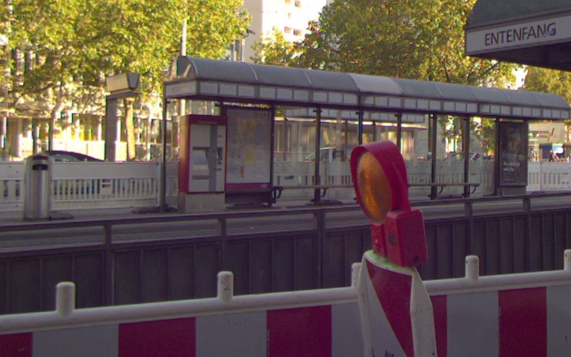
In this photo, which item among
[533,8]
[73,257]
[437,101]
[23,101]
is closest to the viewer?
[533,8]

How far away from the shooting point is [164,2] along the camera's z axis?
35.2 meters

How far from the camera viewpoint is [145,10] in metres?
35.3

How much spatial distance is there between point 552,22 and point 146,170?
33.3 ft

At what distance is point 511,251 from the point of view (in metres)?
5.70

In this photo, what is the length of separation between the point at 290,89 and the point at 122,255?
628cm

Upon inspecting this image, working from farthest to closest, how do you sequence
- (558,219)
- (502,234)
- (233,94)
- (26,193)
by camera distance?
1. (233,94)
2. (26,193)
3. (558,219)
4. (502,234)

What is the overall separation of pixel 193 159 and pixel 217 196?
3.13 feet

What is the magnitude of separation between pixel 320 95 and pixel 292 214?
2.67 meters

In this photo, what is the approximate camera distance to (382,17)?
4917cm

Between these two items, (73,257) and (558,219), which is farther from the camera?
(73,257)

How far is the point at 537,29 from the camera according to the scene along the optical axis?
6577 mm

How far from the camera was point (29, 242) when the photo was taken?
10.7 metres

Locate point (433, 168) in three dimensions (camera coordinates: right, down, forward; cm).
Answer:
(423, -27, 1956)

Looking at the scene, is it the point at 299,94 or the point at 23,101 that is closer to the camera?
the point at 299,94

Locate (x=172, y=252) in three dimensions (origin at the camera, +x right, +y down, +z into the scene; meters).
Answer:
(-1.53, 0.97, 9.74)

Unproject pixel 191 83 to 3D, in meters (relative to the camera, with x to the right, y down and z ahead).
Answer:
(-1.77, -1.75, 13.37)

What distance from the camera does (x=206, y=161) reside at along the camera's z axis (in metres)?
14.7

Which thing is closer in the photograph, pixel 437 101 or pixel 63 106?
pixel 437 101

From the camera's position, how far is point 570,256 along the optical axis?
6124mm

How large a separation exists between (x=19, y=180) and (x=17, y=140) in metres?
33.6

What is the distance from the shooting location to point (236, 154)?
15.7 m

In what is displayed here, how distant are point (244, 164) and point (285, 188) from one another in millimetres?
1456
